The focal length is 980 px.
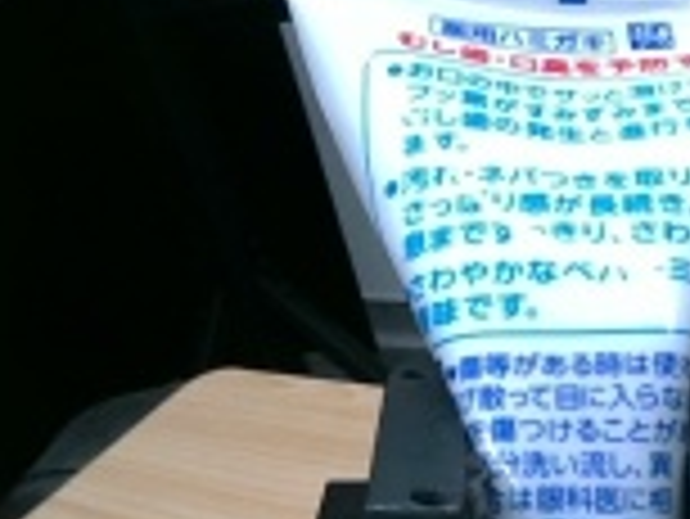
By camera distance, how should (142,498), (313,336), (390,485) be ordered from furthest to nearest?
(313,336) → (142,498) → (390,485)

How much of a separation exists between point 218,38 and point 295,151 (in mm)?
212

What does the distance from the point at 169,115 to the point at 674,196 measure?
1.315 metres

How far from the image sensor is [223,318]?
1.502 meters

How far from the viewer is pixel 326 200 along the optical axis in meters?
1.567

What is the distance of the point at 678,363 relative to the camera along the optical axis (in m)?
0.086

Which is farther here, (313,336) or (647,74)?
(313,336)

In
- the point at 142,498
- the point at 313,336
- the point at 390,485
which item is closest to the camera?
the point at 390,485

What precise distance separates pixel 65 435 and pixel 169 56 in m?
0.524

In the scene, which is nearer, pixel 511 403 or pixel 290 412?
pixel 511 403

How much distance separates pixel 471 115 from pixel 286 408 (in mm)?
487

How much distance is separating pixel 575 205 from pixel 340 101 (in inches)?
1.00

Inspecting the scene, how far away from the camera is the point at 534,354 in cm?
8.7

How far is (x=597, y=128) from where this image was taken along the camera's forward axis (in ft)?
0.303

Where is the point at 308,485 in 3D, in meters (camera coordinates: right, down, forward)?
(-0.017, 0.114, 0.493)

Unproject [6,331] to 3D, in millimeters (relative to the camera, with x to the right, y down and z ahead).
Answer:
(-421, 95, 1303)

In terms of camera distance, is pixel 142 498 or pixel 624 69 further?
pixel 142 498

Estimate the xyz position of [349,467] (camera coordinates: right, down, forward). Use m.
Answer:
(0.003, 0.106, 0.495)

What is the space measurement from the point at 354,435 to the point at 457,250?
1.442ft

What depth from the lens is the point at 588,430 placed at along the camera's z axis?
0.278 feet

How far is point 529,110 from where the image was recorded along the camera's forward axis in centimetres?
9.4

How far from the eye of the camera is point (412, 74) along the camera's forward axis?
3.81 inches

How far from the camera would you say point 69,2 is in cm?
136.5
